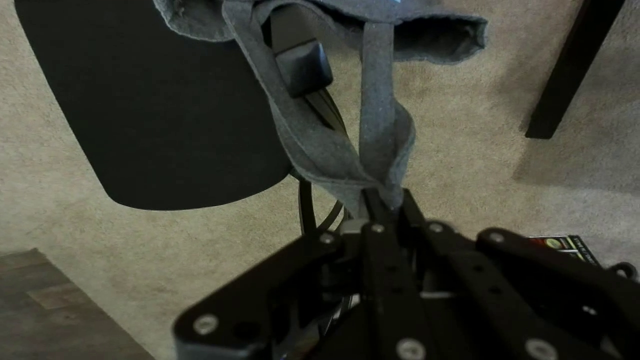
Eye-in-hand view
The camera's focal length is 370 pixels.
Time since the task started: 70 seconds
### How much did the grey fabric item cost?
I can't tell from the photo.

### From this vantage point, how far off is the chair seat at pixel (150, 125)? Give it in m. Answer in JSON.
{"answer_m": 0.674}

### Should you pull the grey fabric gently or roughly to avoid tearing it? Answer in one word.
Gently

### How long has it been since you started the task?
70 seconds

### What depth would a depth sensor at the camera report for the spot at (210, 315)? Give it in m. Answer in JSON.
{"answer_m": 0.087}

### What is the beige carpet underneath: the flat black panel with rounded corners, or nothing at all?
The beige carpet is under the flat black panel.

